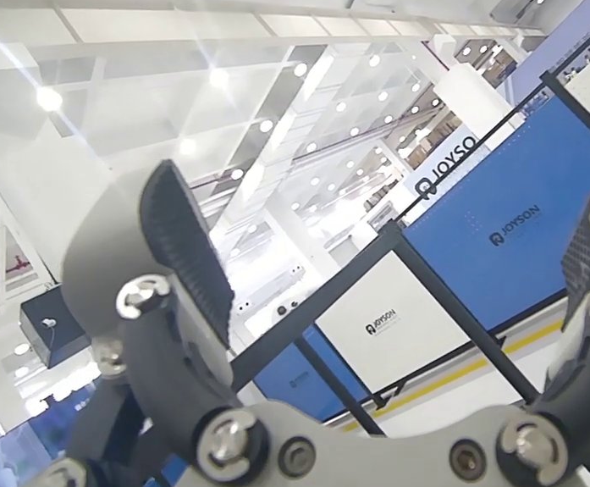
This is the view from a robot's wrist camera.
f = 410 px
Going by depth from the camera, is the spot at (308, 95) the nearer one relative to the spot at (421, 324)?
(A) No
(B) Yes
A
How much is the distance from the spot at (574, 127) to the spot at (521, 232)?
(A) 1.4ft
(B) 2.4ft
B
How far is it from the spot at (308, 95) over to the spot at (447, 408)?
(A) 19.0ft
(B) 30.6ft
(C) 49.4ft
B
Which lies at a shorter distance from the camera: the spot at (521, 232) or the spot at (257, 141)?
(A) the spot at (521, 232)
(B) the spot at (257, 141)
A
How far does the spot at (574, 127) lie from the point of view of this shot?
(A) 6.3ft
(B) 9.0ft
A
